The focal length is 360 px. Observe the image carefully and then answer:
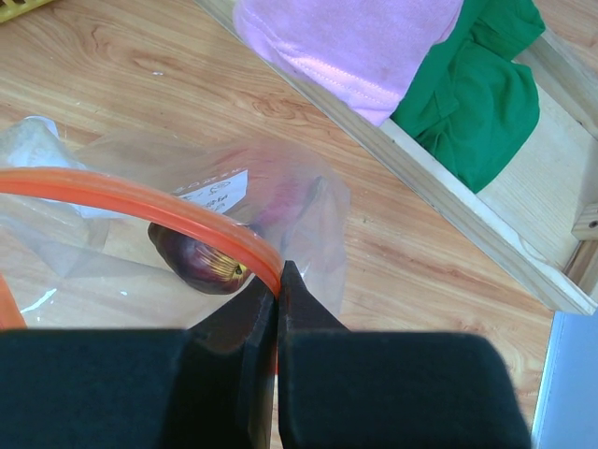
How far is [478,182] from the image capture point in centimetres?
40.2

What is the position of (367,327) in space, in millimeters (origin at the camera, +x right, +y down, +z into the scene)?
(77, 114, 391)

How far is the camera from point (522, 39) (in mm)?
401

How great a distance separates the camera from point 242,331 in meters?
0.078

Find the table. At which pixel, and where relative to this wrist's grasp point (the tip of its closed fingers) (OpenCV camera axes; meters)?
(121, 55), offset (-0.167, -0.185, 0.209)

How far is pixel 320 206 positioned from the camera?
381 millimetres

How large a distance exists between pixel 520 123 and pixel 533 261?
16.7 centimetres

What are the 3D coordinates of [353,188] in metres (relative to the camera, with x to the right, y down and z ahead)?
(0.063, -0.037, 0.400)

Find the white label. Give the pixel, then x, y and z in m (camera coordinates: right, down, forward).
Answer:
[217, 193], at (-0.078, -0.029, 0.359)

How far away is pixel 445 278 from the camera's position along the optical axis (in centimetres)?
41.5

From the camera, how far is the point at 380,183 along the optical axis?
1.336 ft

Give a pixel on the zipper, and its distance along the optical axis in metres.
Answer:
[140, 193], 0.106 metres

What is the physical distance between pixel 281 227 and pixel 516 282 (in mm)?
296

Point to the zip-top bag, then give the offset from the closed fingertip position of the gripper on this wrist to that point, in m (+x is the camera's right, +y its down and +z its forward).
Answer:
[308, 200], offset (0.019, -0.042, 0.228)

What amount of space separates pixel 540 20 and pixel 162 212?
476mm

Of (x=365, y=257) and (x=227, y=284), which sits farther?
(x=365, y=257)

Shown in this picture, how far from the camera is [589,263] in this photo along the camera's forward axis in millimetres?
422

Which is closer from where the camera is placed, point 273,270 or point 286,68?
point 273,270

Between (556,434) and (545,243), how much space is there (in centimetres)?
22.7

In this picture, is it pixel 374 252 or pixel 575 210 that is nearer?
pixel 374 252

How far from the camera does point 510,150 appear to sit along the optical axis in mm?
431
